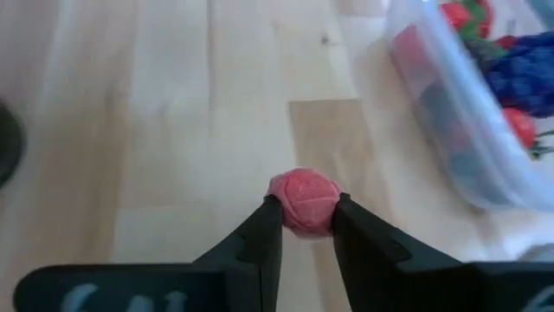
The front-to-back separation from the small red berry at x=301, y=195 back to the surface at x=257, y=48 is 81 millimeters.
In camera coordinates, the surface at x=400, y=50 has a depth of 197 millimeters.
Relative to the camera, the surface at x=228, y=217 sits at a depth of 132 millimeters.
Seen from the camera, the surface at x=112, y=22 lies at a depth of 175 millimeters.
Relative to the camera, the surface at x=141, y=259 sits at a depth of 119 millimeters.
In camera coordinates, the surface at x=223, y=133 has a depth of 151 millimeters.
